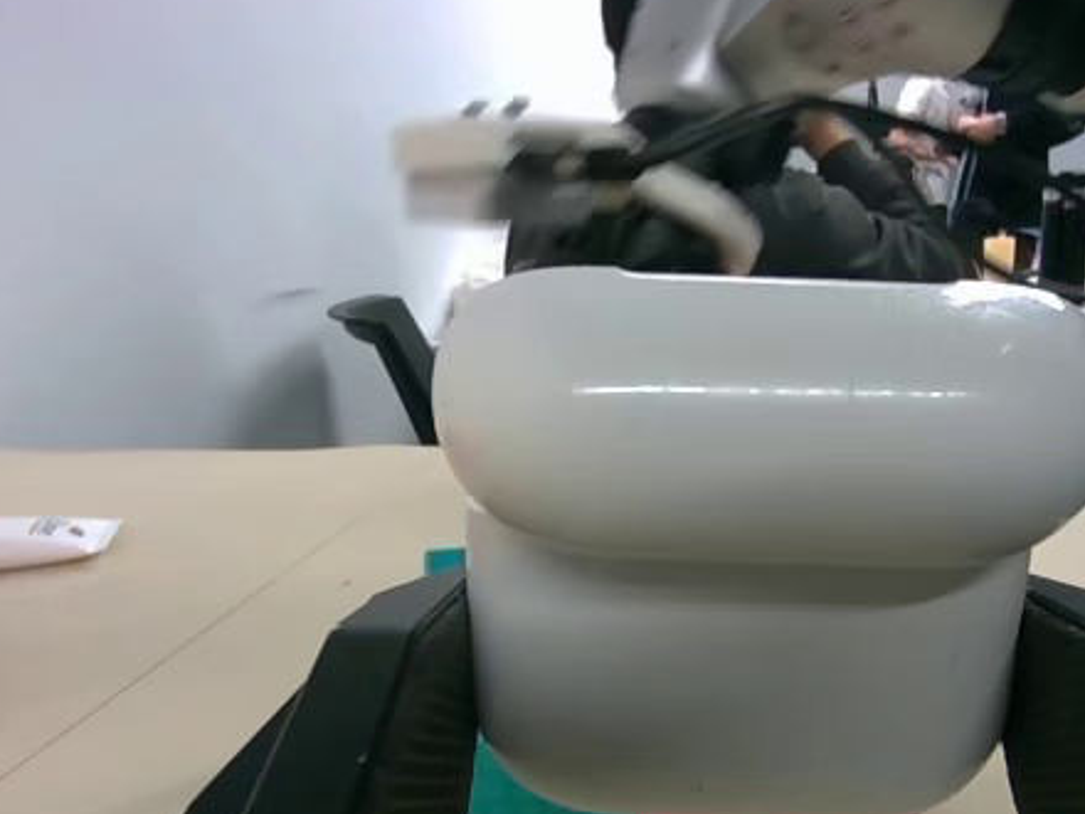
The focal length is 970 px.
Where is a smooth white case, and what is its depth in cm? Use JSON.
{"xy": [760, 509], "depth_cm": 7.4}
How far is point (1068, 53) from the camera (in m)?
0.305
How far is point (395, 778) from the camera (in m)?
0.068
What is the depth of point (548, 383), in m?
0.074
